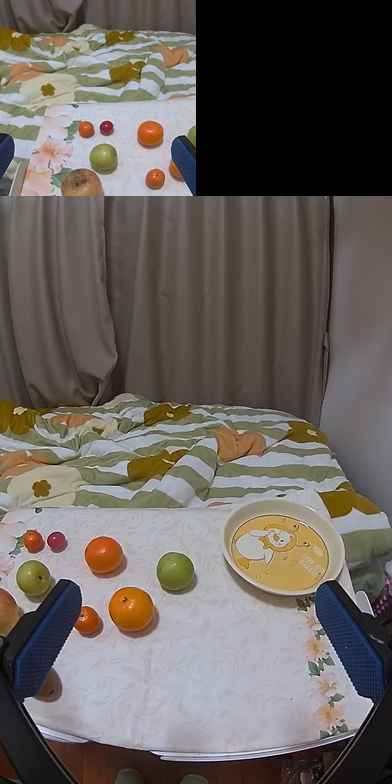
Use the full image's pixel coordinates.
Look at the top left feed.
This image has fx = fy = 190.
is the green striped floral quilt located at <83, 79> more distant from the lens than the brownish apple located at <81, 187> Yes.
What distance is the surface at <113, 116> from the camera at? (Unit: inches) Roughly 18.8 in.
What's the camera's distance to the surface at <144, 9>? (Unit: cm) Roughly 136.3 cm.
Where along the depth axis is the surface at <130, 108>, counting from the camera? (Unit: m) Roughly 0.496 m.
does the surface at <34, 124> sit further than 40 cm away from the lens Yes.
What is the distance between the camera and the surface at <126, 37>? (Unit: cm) Roughly 128.5 cm.
